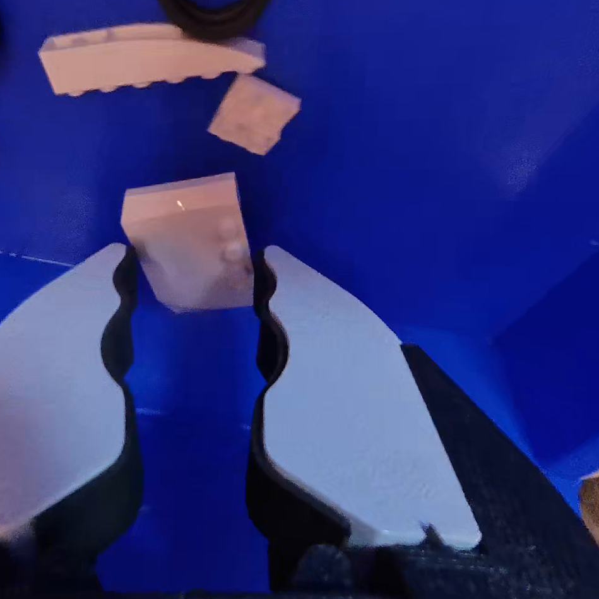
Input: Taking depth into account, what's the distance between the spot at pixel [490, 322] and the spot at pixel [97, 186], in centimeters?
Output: 15.0
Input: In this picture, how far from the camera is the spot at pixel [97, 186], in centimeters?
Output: 14.3
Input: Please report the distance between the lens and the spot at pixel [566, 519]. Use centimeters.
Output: 7.3
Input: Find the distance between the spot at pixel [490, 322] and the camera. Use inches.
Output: 8.2
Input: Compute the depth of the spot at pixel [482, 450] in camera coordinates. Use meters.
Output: 0.081
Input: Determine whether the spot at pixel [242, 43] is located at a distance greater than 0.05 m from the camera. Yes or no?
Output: Yes.
